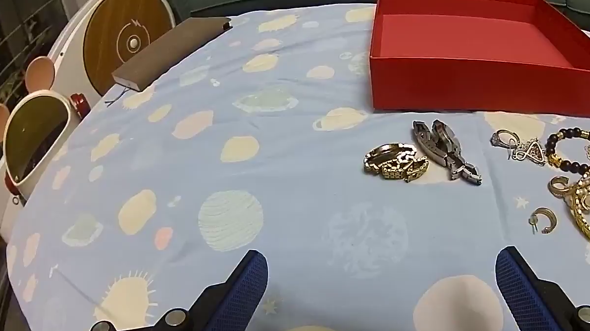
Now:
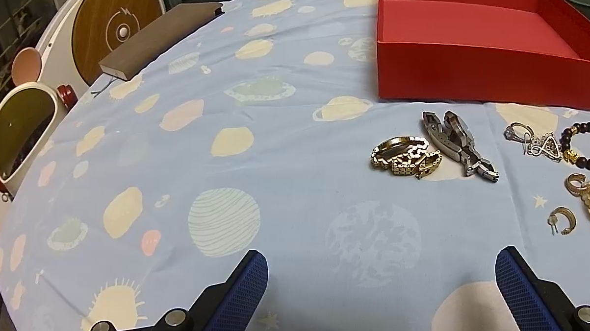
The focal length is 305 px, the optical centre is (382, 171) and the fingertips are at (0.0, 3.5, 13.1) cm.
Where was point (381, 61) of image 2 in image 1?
[376, 75]
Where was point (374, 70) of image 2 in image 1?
[369, 83]
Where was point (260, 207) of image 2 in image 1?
[264, 207]
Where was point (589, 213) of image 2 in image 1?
[571, 213]
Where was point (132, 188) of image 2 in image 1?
[146, 190]
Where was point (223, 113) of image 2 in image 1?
[232, 122]
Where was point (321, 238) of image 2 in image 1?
[317, 235]
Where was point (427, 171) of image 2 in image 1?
[415, 175]
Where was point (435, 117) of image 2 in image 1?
[424, 126]
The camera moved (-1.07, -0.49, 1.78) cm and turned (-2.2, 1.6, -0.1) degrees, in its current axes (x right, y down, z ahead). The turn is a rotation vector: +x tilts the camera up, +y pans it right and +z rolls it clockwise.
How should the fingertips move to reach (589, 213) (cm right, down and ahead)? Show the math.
Same point in image 1: (571, 213)
Lens distortion: too large to triangulate
Depth ≈ 16.3 cm
Right of the camera ≈ 13.4 cm
Down from the camera ≈ 2.7 cm
Offset = (right, down, depth) − fingertips = (13.4, 2.7, 16.3) − (0.0, 3.5, 13.1) = (13.4, -0.8, 3.2) cm
Is that point where the fingertips would close? no
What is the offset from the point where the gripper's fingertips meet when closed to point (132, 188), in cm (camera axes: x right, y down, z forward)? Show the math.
Same point in image 1: (146, 190)
Lens distortion: too large to triangulate
Depth ≈ 17.9 cm
Right of the camera ≈ -19.7 cm
Down from the camera ≈ 1.3 cm
Offset = (right, down, depth) − fingertips = (-19.7, 1.3, 17.9) − (0.0, 3.5, 13.1) = (-19.7, -2.2, 4.8) cm
Is that point where the fingertips would close? no
